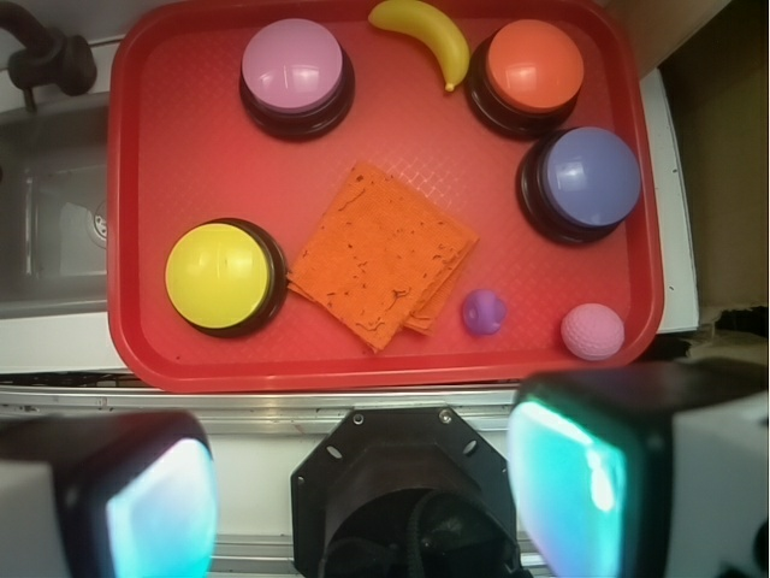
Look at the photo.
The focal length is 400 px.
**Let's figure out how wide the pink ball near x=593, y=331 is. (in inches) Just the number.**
1.6

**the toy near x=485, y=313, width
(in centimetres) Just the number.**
2.9

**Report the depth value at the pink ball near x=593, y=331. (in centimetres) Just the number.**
26.0

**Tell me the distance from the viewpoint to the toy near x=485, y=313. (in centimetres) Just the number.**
26.9

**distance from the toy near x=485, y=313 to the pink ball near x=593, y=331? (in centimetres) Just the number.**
7.3

